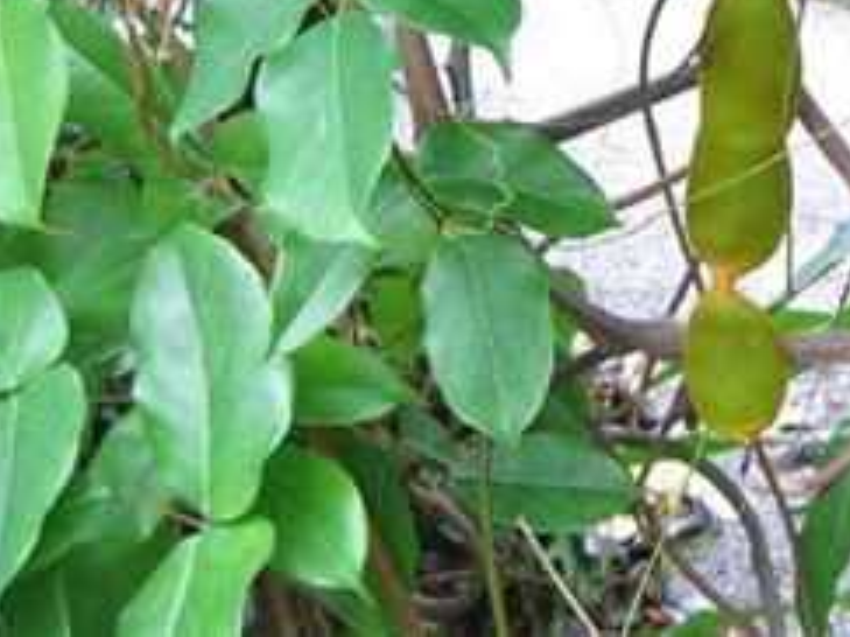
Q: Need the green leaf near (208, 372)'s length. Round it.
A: 0.09 m
